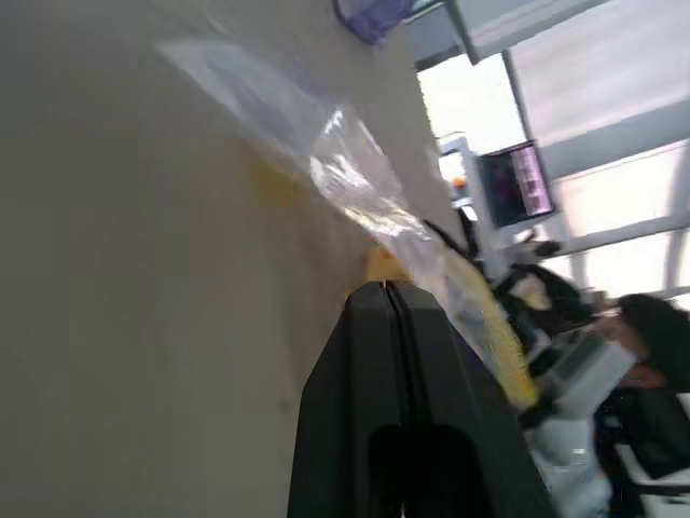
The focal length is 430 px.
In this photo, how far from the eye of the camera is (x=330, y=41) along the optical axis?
0.44 m

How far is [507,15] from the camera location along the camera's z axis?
3.794ft

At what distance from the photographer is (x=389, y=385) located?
0.208 feet

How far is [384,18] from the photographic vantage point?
0.48 meters

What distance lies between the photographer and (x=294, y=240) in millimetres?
268

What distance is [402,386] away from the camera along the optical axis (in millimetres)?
66

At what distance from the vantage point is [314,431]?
0.06m

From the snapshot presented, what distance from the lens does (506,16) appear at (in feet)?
3.81
